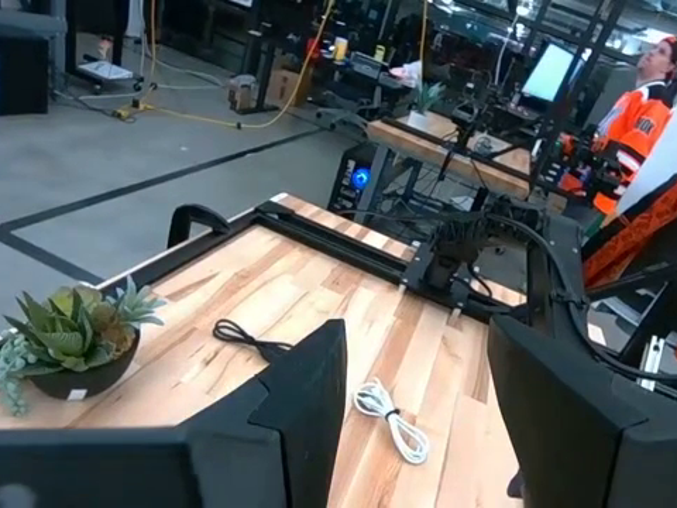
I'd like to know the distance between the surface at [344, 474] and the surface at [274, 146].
371 cm
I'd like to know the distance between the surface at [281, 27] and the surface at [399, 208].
219 cm
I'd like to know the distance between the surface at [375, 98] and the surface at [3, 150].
285 cm
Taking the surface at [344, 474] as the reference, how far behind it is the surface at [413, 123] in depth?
173 cm
